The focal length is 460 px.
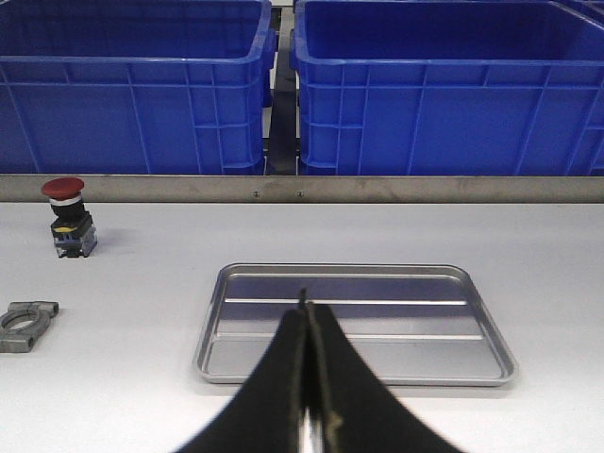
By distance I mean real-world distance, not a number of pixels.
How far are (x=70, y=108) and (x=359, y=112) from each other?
32.8 cm

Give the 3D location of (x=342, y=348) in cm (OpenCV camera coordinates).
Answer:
(0.7, 2.6, 9.1)

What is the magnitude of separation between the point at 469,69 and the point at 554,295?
24.3 centimetres

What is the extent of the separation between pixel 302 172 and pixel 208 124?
12.8 cm

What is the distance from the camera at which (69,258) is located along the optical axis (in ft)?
1.537

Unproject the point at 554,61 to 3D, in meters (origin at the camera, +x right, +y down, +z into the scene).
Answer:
(0.261, -0.162, 0.488)

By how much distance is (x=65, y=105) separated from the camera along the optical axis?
1.727ft

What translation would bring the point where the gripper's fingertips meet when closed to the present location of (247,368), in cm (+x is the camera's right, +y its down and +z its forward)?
(-4.3, 8.0, 22.3)

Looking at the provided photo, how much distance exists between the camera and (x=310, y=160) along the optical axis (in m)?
0.568

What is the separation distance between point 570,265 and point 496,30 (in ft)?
1.420

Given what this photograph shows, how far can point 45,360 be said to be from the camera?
345 millimetres

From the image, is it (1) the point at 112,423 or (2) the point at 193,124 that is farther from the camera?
(2) the point at 193,124

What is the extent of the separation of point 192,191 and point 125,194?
85 millimetres

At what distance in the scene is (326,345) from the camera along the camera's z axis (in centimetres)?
9.2

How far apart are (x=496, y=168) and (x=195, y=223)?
0.366m

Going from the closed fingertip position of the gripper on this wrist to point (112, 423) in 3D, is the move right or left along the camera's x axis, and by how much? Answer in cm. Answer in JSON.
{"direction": "left", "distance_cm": 12.3}

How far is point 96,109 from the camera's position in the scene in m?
0.530

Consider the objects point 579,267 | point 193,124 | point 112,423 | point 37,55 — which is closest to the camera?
point 112,423

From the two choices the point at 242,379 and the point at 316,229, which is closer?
the point at 242,379

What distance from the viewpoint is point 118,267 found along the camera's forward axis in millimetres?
456

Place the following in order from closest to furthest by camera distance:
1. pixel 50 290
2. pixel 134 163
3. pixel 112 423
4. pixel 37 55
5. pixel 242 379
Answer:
1. pixel 112 423
2. pixel 242 379
3. pixel 50 290
4. pixel 134 163
5. pixel 37 55

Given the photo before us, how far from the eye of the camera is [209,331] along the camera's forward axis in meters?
0.373

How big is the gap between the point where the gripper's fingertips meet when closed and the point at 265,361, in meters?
0.031

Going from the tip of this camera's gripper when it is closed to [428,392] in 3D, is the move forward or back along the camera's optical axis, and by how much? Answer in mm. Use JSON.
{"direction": "forward", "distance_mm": 209}

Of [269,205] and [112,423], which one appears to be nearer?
[112,423]

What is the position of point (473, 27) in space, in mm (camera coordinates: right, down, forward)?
(263, -295, 729)

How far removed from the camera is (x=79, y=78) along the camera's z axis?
50.7cm
